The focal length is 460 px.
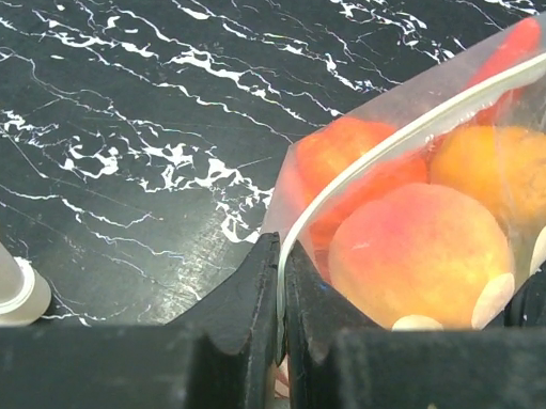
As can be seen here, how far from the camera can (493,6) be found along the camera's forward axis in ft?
1.72

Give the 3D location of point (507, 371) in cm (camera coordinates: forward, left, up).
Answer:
(3.1, -1.6, -1.1)

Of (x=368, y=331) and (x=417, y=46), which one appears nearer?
(x=368, y=331)

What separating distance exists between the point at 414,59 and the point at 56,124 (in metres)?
0.34

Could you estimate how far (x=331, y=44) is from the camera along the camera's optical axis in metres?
0.46

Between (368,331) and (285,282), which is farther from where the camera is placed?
(285,282)

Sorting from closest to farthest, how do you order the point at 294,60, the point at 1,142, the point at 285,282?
1. the point at 285,282
2. the point at 1,142
3. the point at 294,60

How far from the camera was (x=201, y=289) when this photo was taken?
33.1cm

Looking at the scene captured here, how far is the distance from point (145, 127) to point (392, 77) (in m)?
0.24

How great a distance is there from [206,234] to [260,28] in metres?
0.22

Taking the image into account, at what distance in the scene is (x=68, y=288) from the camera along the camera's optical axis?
0.32 meters

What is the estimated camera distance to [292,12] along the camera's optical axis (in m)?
0.47

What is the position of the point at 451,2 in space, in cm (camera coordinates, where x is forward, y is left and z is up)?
(51.4, -20.5, 23.1)

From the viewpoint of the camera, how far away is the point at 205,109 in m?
0.40

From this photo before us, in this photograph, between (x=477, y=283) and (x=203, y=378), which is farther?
(x=477, y=283)

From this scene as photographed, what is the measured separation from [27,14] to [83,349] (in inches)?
18.41

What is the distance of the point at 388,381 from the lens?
0.03 metres

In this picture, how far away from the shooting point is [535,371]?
0.102 ft

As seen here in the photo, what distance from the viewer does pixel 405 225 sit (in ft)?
0.62

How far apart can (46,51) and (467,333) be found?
0.44 meters

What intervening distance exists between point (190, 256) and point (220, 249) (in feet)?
0.07

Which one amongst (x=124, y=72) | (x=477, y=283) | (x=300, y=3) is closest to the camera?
(x=477, y=283)

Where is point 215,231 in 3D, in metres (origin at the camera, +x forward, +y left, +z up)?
(0.351, 0.043, -0.020)
